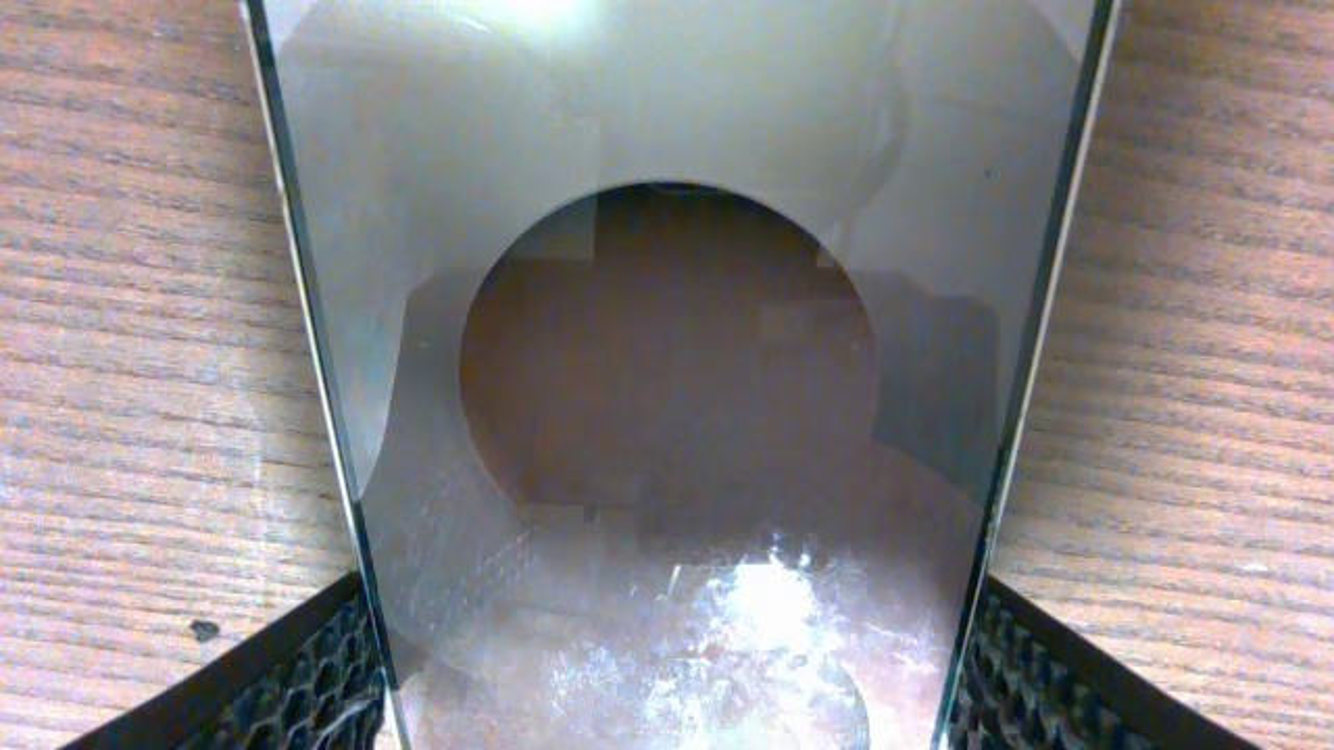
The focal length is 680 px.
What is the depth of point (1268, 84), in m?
0.071
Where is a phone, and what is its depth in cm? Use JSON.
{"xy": [678, 221], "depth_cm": 7.3}
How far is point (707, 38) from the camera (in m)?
0.065
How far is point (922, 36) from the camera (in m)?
0.064
